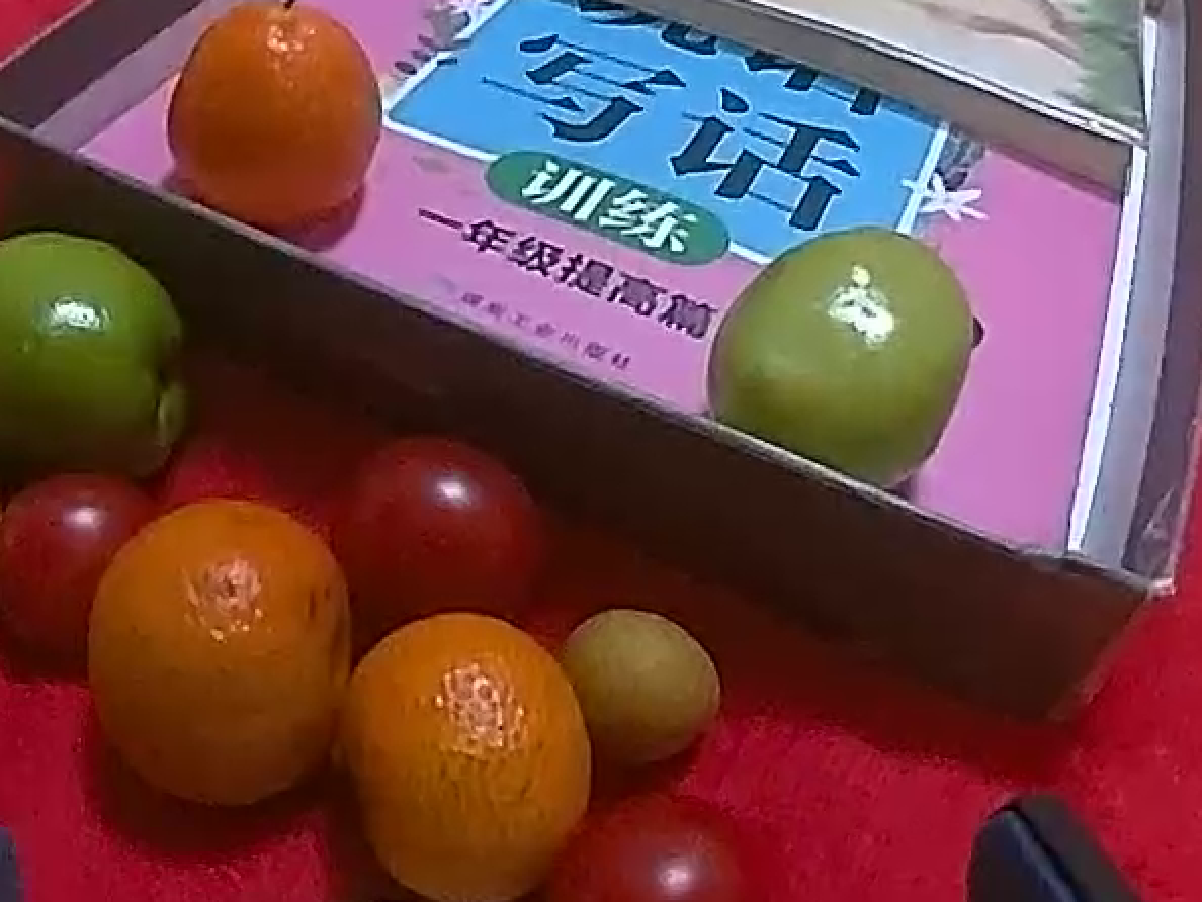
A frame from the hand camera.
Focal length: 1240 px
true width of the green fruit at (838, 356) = 37 mm
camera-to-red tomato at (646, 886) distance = 150 mm
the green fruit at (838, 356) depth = 180 mm
